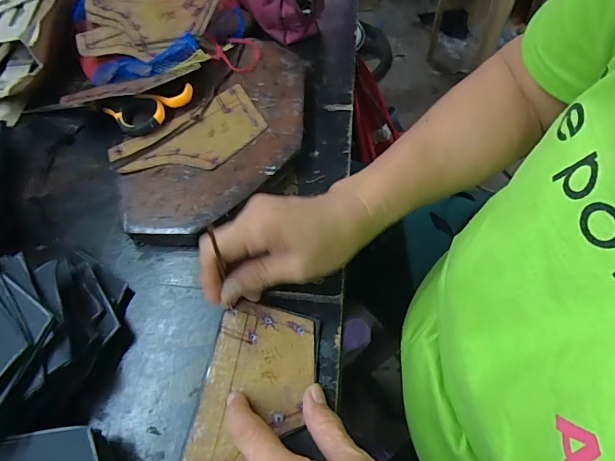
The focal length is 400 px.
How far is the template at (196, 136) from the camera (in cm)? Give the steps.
Opposite edges: (118, 173), (254, 104)
True size ≈ 14.9 cm
Size in pixels = sqrt((254 - 118)^2 + (173 - 104)^2) = 153 px
Distance = focal length * true size / size in pixels = 400 * 14.9 / 153 = 39.0 cm
